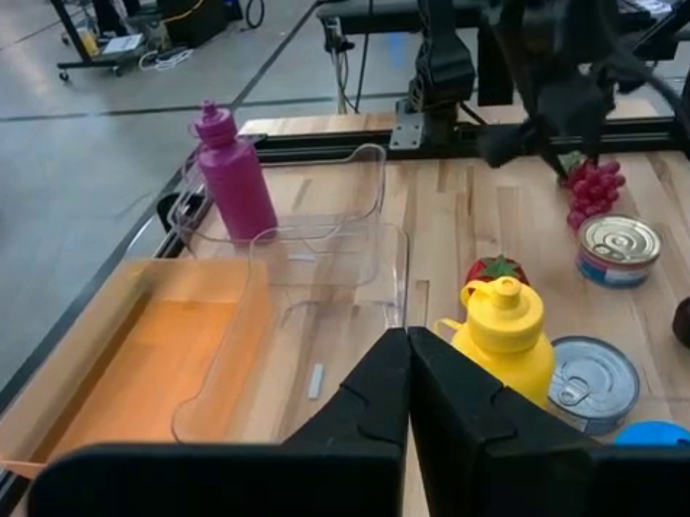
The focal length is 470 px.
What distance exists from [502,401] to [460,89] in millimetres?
690

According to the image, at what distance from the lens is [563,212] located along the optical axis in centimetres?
61.7

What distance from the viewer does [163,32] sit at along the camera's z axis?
424.2 centimetres

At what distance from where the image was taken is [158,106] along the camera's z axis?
3.482m

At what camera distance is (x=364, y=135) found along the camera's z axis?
0.834 meters

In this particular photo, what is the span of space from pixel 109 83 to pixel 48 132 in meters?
0.803

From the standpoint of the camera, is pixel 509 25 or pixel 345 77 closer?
pixel 509 25

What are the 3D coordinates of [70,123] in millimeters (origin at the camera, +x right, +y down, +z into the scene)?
(-1989, -978, 3475)

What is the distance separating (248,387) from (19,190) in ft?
9.925

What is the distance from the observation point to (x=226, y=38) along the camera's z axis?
444.4 cm

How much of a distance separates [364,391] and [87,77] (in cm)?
492.3

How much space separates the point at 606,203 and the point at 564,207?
5.8cm

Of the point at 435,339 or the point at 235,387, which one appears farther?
the point at 235,387

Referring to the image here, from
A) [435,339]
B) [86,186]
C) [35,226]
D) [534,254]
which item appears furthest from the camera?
[86,186]

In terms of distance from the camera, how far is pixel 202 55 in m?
4.198

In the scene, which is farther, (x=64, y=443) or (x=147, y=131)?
(x=147, y=131)

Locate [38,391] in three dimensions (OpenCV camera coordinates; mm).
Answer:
(-301, 131, 470)

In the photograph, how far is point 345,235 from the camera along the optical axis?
0.651 meters

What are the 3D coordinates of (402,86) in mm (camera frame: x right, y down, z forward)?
(373, -1115, 3026)

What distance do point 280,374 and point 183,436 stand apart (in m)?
0.134

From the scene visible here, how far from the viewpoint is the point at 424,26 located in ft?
2.172

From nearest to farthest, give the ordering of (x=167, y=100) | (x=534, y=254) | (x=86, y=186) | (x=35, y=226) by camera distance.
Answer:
(x=534, y=254)
(x=35, y=226)
(x=86, y=186)
(x=167, y=100)

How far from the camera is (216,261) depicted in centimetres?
55.4
